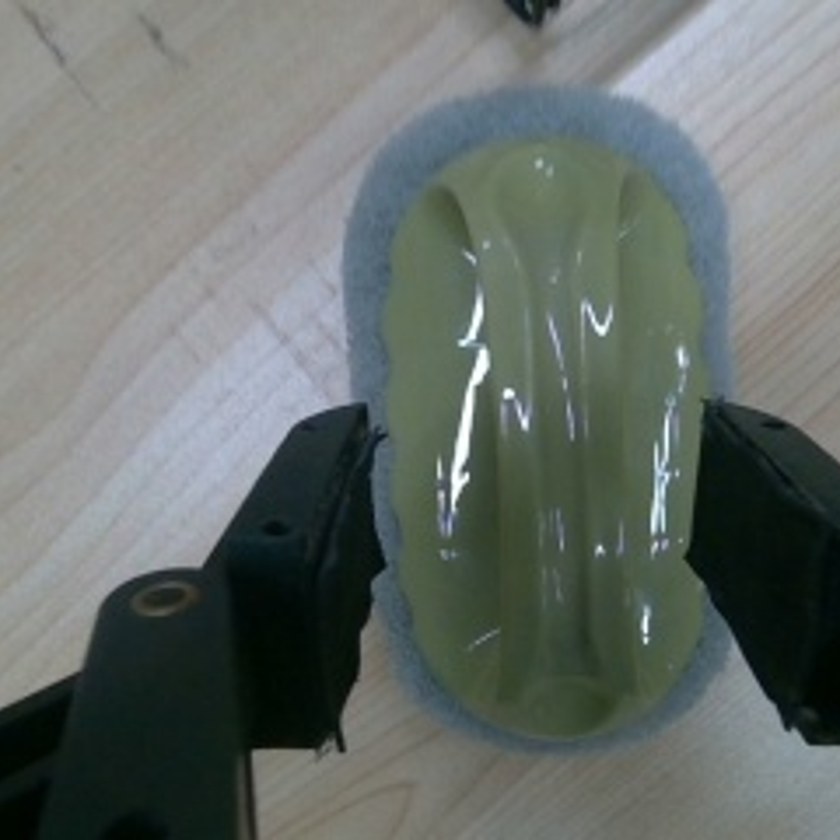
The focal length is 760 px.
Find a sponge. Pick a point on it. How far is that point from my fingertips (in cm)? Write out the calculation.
Where the fingertips would meet: pixel (527, 463), depth: about 11.2 cm
Sponge: pixel (537, 225), depth: about 13.1 cm
Forward = object depth - fingertip depth = 13.1 - 11.2 = 1.9 cm
Right of the fingertips: about 0.3 cm
Down from the fingertips: about -4.0 cm
Total distance = sqrt(forward^2 + right^2 + down^2) = sqrt(1.9^2 + 0.3^2 + (-4.0)^2) = 4.4 cm
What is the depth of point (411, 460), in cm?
13.9
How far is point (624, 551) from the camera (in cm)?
13.2
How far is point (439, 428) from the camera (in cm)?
13.7
